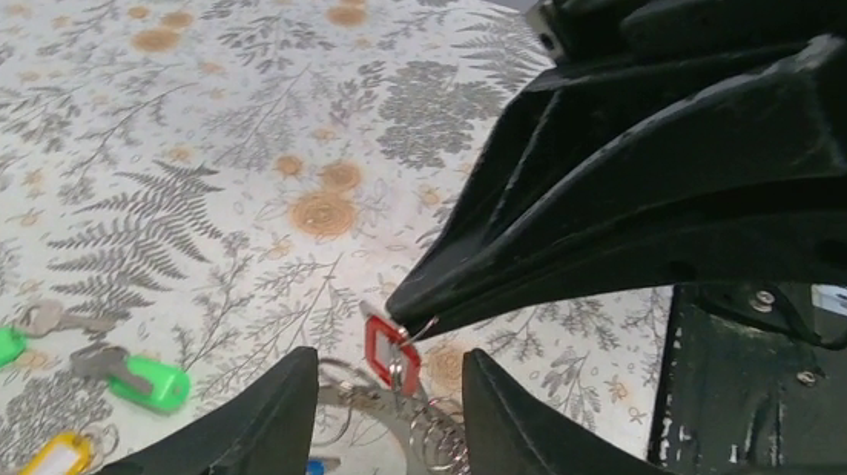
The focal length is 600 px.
Which one is closer to the fingertips here, the red tag at pixel column 385, row 337 or the yellow tag at pixel column 65, row 458?
Answer:
the red tag
